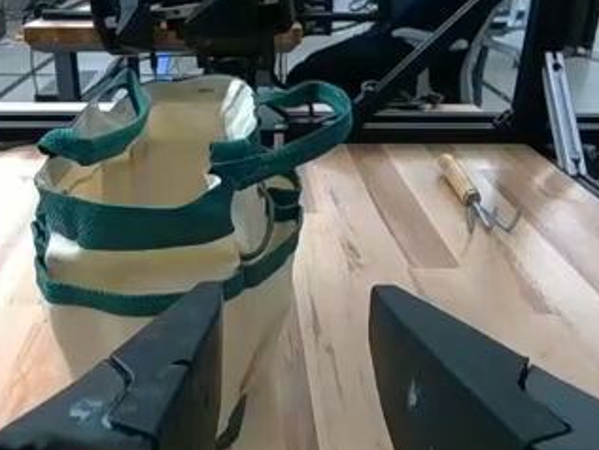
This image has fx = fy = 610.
How far does the surface at <341, 418> sit from the surface at <395, 210>, in meters? No need to be exact. Digits only. 0.29
Any idea how far the surface at <460, 299> is from the surface at <337, 190>, in meters? No need to be exact. Digits only. 0.22
What's the z-distance of the surface at <186, 33> from the camera, in meters? No need to be exact. Digits only. 0.48
